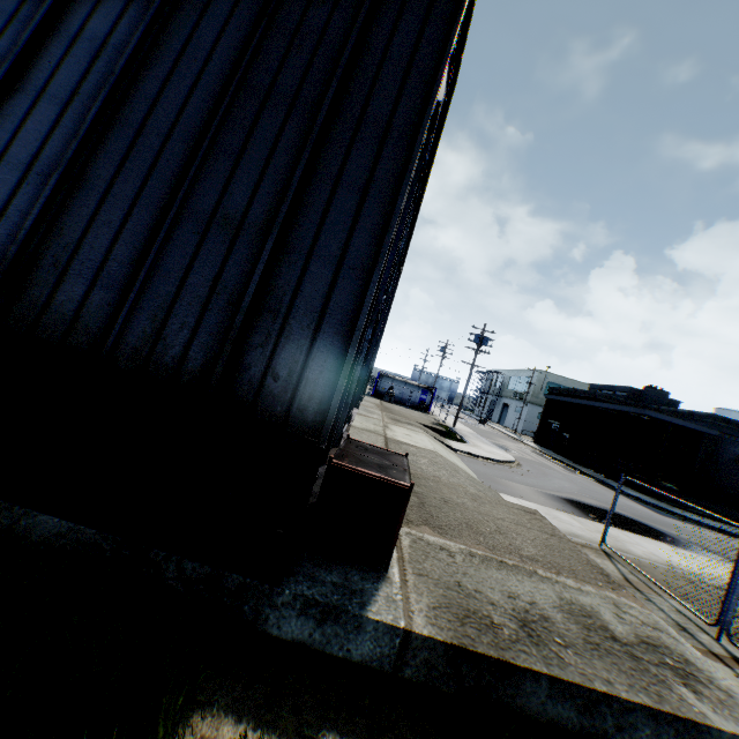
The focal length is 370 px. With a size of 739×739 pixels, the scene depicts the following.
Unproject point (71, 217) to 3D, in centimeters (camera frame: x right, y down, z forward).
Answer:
(-390, -198, 482)

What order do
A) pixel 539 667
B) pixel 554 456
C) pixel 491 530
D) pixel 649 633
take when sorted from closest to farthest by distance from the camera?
pixel 539 667
pixel 649 633
pixel 491 530
pixel 554 456

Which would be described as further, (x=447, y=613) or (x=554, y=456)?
(x=554, y=456)

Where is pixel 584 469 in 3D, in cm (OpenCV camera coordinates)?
(1856, 861, 3184)

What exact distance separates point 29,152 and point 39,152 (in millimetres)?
134

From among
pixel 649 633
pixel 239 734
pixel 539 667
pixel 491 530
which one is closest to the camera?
pixel 239 734

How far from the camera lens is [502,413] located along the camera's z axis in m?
64.8

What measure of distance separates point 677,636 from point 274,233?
27.2 feet

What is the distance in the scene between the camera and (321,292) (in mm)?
4766

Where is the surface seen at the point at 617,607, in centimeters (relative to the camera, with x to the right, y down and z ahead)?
(397, 383, 593)

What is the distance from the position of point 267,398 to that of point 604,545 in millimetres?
11561

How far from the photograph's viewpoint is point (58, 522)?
4000 millimetres

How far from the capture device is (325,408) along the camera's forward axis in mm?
4449

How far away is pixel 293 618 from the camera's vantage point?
3.95 meters

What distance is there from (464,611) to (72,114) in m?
8.46

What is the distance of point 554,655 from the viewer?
4234 mm

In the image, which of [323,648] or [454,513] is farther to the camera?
[454,513]

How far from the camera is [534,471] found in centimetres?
2291

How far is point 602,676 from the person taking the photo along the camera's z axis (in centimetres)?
412

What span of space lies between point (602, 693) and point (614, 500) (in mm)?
8183

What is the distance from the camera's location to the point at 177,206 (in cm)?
493

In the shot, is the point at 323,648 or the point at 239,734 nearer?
the point at 239,734

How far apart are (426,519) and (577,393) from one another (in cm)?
3728
